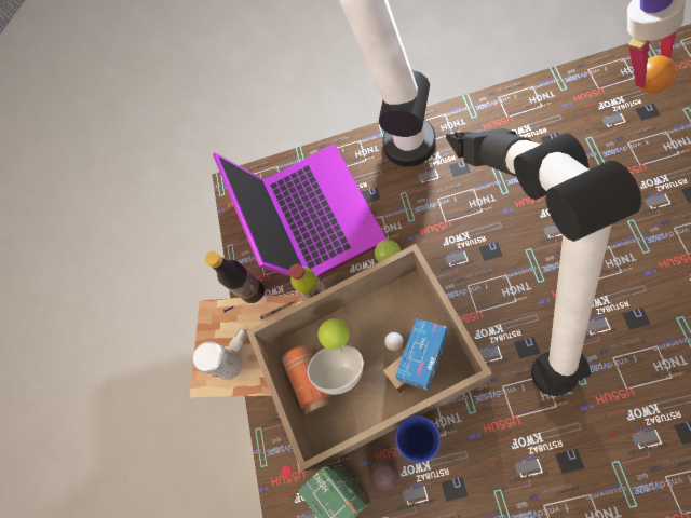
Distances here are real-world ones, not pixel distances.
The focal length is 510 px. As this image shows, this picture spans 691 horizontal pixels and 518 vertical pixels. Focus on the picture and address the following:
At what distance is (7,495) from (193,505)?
30.37 inches

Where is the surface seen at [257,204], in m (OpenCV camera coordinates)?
(-0.206, -0.128, 1.194)

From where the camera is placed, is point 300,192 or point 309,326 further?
point 300,192

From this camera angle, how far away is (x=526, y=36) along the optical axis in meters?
2.24

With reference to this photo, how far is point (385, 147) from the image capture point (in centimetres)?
126.3

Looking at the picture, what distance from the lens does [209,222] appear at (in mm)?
2211

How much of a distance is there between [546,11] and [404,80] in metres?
1.63

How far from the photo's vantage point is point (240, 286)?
3.653 feet

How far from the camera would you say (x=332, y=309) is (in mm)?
1149

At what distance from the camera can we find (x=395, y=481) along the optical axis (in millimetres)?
990

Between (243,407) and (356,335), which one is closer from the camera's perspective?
(356,335)

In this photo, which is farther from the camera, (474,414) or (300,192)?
(300,192)

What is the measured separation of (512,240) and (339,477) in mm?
629

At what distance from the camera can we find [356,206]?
124.7 centimetres

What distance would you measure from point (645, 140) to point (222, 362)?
3.522 ft

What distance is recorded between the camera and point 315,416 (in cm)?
109.8

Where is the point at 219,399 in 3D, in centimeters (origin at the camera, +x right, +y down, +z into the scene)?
(-47.5, 53.2, 192.6)
